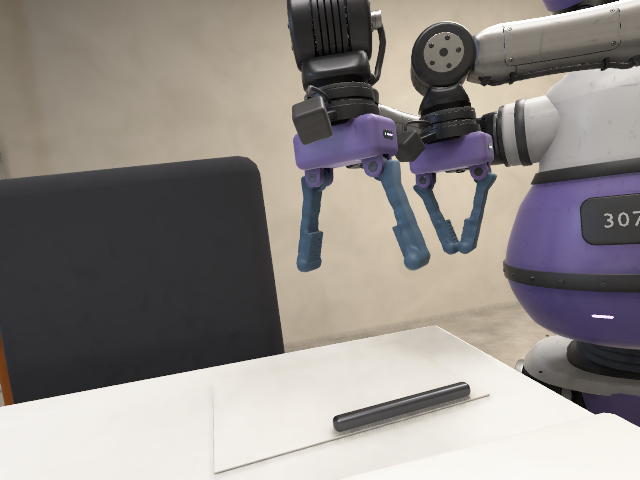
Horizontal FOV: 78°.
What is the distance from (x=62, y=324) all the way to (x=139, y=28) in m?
2.730

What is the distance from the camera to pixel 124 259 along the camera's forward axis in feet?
2.364

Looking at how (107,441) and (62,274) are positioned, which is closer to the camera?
(107,441)

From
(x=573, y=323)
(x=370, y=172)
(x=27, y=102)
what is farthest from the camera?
(x=27, y=102)

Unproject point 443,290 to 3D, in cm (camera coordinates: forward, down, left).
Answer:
(326.9, 41.5, -101.5)

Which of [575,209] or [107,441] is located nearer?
[107,441]

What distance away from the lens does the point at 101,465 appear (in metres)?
0.404

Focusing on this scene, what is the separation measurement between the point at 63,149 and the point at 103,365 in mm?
2551

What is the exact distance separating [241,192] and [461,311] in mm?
2960

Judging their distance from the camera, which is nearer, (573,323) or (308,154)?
(308,154)

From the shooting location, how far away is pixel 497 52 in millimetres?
423

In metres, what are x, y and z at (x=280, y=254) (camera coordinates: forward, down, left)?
(3.014, 0.110, 0.299)

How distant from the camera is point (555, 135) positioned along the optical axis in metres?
0.722

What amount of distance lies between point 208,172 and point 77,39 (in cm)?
271.8

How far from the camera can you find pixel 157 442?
43.4 centimetres

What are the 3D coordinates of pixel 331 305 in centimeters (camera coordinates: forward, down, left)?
(310.6, 51.1, -9.0)

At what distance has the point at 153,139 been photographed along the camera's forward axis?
2.812 m

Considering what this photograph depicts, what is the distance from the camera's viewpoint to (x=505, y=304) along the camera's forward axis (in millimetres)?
3378

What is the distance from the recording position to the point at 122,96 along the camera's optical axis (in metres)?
2.761

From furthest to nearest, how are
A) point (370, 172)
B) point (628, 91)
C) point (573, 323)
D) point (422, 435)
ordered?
point (573, 323) → point (628, 91) → point (422, 435) → point (370, 172)

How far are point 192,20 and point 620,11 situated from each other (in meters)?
3.011

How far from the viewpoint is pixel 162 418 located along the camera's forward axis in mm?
488

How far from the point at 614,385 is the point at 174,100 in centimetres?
289.7
